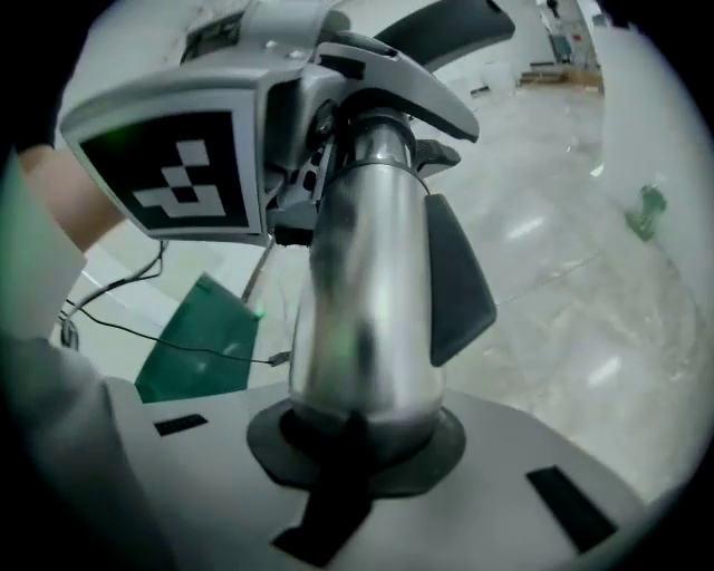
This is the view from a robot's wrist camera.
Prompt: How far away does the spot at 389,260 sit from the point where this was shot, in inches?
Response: 4.1

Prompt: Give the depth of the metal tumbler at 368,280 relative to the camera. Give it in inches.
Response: 4.1

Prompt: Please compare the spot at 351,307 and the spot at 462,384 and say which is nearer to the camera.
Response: spot at 351,307

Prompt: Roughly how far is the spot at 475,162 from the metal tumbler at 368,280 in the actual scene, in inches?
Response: 44.8

